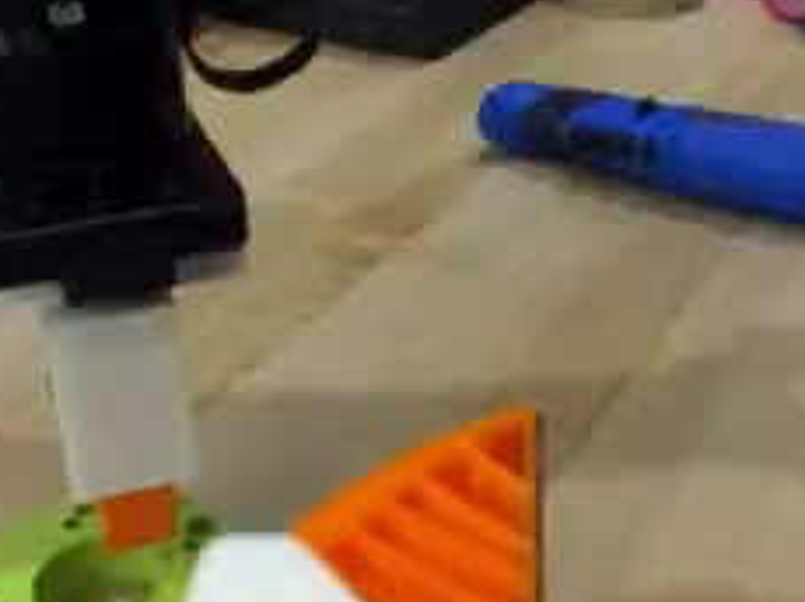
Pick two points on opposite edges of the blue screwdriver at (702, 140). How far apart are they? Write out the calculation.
Actual span ≈ 4.3 cm
Opposite edges: (691, 198), (709, 109)
Span in pixels = √((709 - 691)² + (198 - 109)²) = 91 px
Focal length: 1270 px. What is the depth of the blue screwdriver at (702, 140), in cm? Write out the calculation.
Distance from the camera = focal length × actual span / span in pixels = 1270 × 4.3 / 91 = 60.0 cm
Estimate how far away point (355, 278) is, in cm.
56.8
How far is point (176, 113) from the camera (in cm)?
31.8
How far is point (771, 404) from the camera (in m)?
0.488
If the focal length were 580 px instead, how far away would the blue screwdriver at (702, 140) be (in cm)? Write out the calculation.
Distance from the camera = focal length × actual span / span in pixels = 580 × 4.3 / 91 = 27.4 cm
